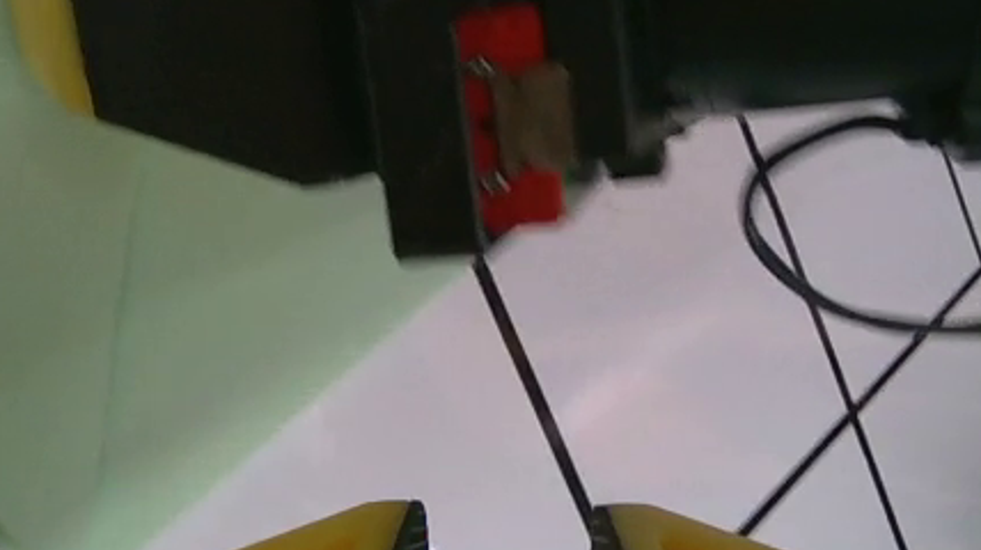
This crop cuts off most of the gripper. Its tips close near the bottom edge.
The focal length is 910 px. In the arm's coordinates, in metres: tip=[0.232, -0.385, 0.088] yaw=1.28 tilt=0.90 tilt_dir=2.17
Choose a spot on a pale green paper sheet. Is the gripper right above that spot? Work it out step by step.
Pale green paper sheet: pixel (85, 310)
Going straight down, the gripper lands at: (224, 482)
Offset right in the picture ~ -0.024 m
Offset up in the picture ~ 0.028 m
Picture right, in the arm's axes = (cos(yaw), sin(yaw)) = (cos(1.28), sin(1.28)) = (0.287, 0.958)
Picture up, in the arm's axes = (-sin(yaw), cos(yaw)) = (-0.958, 0.287)
Move = offset right * picture right + offset up * picture up = -0.024 * (0.287, 0.958) + 0.028 * (-0.958, 0.287) = (-0.034, -0.015) m
Target = tip + move = (0.232, -0.385) + (-0.034, -0.015) = (0.198, -0.400) m
Length of the move = sqrt((-0.034)**2 + (-0.015)**2) = 0.037 m
Lined up (within 0.02 m)? 0.037 >= 0.02, so no
